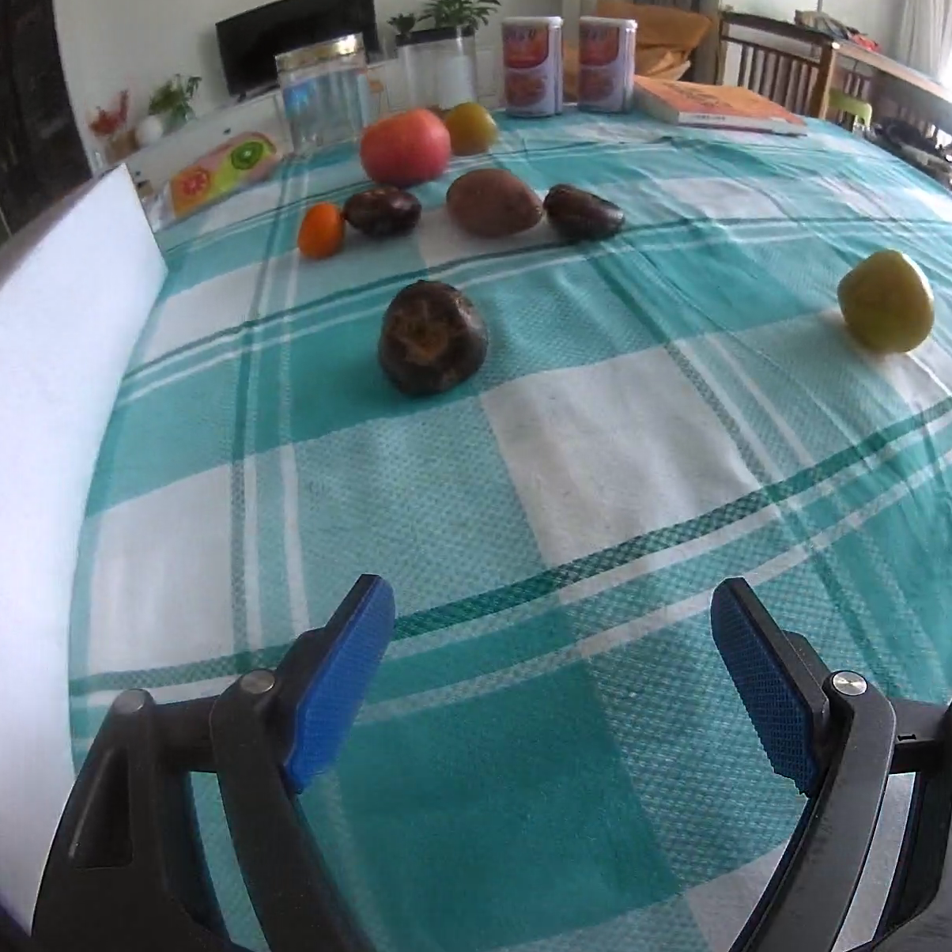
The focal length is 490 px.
Give me the depth of the brown kiwi. Roughly 0.229 m.
Between the red tomato and the yellow-green fruit at (885, 300), what's closest to the camera? The closer one is the yellow-green fruit.
Set the gripper width for the dark wrinkled fruit at (433, 346): how wide is it? I'd estimate 0.041 m.
